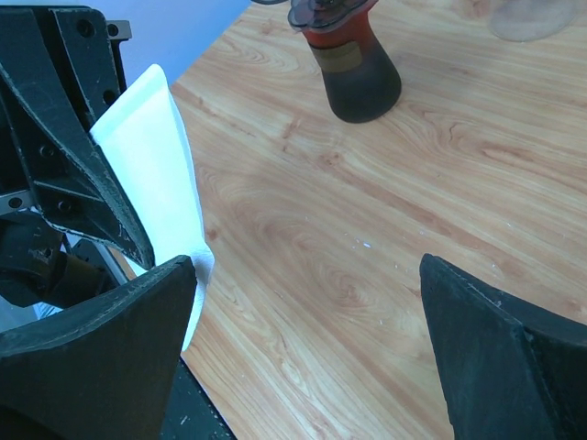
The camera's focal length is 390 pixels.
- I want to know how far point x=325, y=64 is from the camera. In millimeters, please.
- Roughly 420 millimeters from the viewpoint.
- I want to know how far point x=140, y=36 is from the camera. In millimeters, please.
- Roughly 687 millimeters from the viewpoint.
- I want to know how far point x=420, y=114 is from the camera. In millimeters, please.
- Roughly 437 millimeters from the viewpoint.
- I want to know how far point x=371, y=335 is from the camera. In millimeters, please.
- Roughly 342 millimeters from the viewpoint.
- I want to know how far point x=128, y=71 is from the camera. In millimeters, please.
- Roughly 701 millimeters from the viewpoint.
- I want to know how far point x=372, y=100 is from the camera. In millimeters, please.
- Roughly 445 millimeters from the viewpoint.
